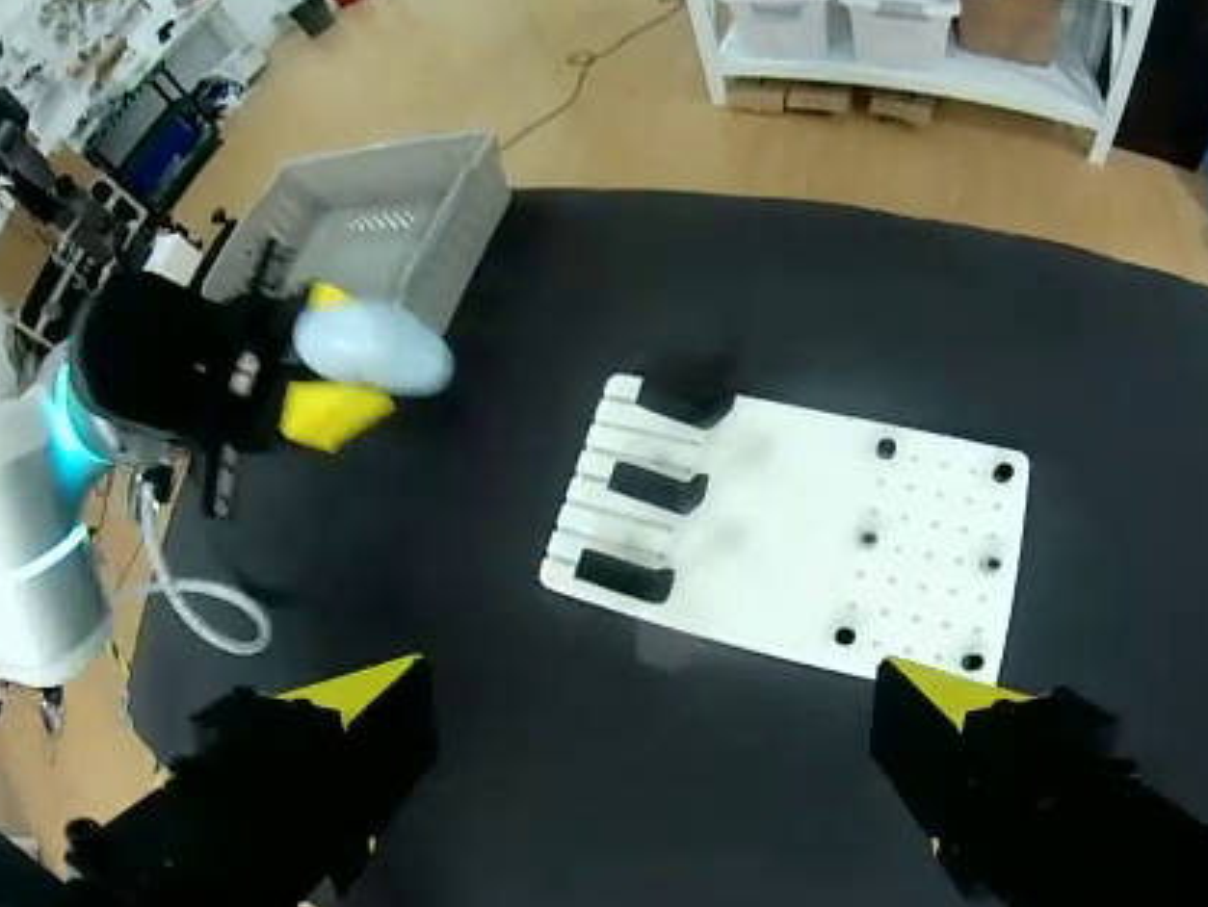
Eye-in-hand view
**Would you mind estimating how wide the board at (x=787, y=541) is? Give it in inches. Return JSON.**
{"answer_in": 6.2}

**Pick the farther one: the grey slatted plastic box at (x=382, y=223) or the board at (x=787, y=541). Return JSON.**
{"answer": "grey slatted plastic box"}

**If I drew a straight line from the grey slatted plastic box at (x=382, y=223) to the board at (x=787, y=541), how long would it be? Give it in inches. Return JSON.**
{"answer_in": 21.5}

